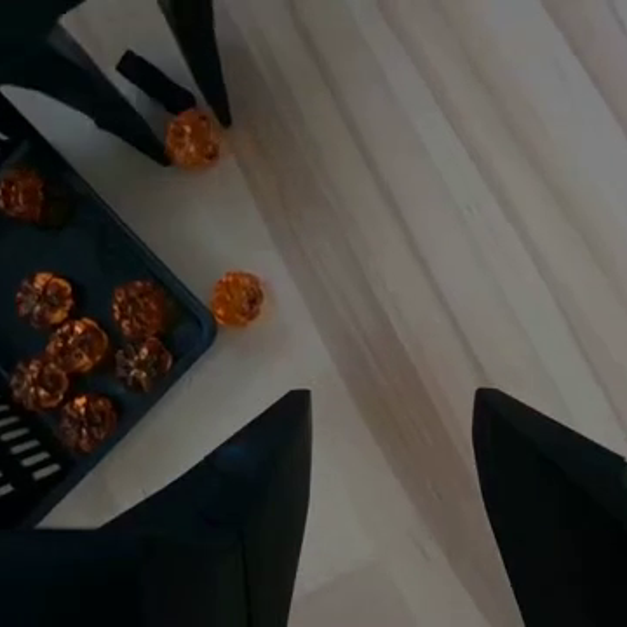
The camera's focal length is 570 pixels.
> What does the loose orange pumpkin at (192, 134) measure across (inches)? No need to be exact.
1 inch
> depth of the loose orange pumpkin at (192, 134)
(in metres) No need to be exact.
0.24 metres
